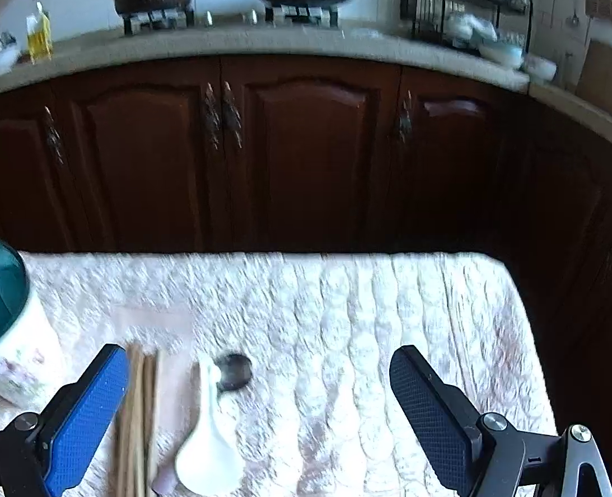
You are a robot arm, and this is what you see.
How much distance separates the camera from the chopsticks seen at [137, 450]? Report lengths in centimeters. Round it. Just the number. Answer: 24
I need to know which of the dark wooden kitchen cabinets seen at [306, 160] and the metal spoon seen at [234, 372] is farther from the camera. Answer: dark wooden kitchen cabinets
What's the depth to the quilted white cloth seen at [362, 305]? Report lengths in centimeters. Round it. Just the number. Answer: 37
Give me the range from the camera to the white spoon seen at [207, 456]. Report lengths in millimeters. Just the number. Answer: 251
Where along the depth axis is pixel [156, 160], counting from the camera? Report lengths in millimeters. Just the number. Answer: 738
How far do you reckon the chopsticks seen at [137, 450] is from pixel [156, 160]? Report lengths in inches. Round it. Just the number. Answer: 26
